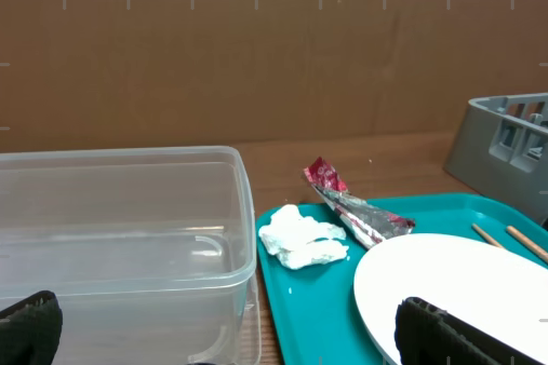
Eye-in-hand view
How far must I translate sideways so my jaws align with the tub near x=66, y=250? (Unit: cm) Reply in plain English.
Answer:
Roughly 17.3 centimetres to the left for the tub near x=66, y=250.
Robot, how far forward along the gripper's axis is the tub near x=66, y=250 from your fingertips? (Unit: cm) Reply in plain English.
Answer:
About 23.1 centimetres.
